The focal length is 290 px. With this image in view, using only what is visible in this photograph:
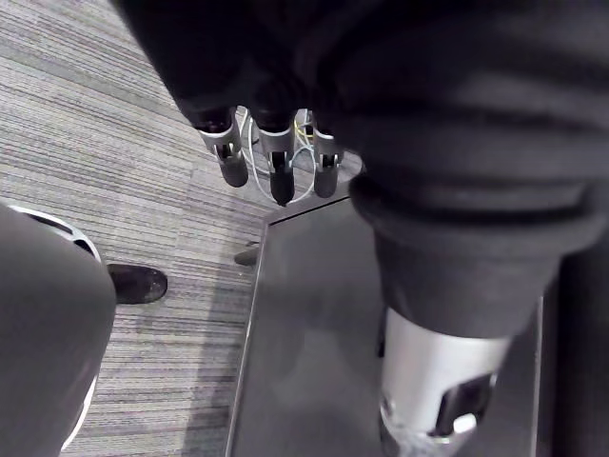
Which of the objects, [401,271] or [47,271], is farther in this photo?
[47,271]

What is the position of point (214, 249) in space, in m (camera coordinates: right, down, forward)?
(-0.204, 0.020, 0.599)

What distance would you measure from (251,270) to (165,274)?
0.561 feet

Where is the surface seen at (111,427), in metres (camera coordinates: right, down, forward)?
(-0.340, 0.316, 0.488)

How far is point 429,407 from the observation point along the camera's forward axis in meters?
0.080

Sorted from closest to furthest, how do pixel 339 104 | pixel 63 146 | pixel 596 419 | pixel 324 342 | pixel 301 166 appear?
1. pixel 339 104
2. pixel 596 419
3. pixel 324 342
4. pixel 63 146
5. pixel 301 166

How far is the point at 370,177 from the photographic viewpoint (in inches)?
2.59

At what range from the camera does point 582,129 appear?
45mm

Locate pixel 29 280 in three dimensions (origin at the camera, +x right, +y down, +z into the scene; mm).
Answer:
(-115, 16, 116)

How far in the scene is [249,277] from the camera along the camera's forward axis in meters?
0.634

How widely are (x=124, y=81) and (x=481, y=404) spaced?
2.324 feet

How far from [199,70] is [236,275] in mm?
574

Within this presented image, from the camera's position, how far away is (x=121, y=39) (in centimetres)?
54.8

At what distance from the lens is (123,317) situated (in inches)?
20.09

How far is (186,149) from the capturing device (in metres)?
0.589

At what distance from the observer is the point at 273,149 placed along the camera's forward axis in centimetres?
15.1

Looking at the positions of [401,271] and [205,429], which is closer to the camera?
[401,271]

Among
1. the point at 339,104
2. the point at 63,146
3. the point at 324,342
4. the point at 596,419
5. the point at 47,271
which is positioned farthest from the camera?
the point at 63,146

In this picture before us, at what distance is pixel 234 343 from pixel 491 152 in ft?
2.086

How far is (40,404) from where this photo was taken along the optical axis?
0.126m

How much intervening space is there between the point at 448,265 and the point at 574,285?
9.0 cm

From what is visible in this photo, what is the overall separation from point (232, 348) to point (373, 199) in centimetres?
61.6
